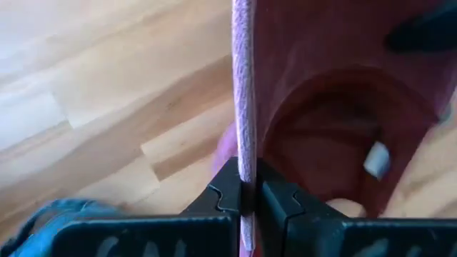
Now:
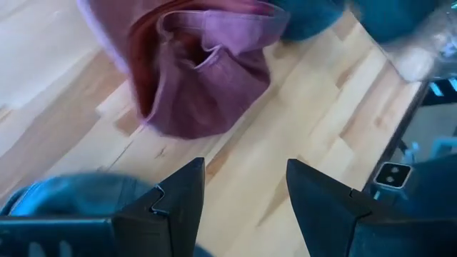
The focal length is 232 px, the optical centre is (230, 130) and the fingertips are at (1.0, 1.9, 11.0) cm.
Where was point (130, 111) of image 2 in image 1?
[171, 158]
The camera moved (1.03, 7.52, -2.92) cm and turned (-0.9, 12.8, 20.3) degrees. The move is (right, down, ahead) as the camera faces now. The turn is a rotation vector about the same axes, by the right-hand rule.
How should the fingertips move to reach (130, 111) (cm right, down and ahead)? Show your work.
In image 1: (171, 158)
Lens distortion: small
Without the rotation = (171, 158) rotated by (0.9, -12.8, -20.3) degrees = (127, 186)
Parallax in y = 186 - 111 = 75 px
Pixels from centre = 186 - 130 = 56 px
Depth = (focal length * move down - pixels from centre * move ahead) / parallax = (232 * 7.52 - 56 * (-2.92)) / 75 = (1744.64 - (-163.52)) / 75 = 1908.16 / 75 = 25.4 cm
Right of the camera = (x - centre x) * depth / focal length = (130 - 230) * 25.4 / 232 = -10.9 cm
Down from the camera = (y - centre y) * depth / focal length = (111 - 130) * 25.4 / 232 = -2.1 cm
Offset = (right, down, depth) - fingertips = (-10.9, -2.1, 25.4) - (1.0, 1.9, 11.0) = (-11.9, -4.0, 14.4) cm
Between the fingers? no
